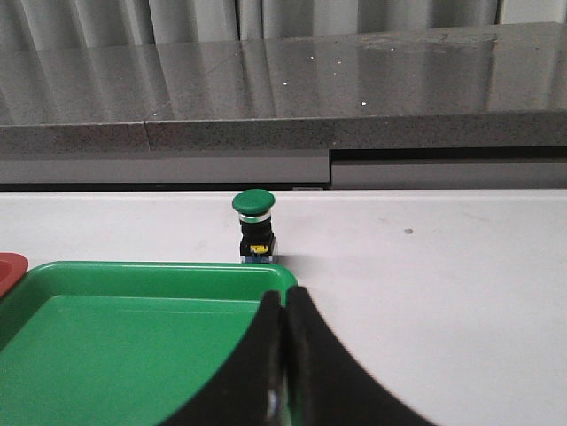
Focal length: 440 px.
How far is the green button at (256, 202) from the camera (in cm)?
38.8
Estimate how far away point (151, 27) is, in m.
1.197
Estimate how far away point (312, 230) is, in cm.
47.9
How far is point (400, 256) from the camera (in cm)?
42.8
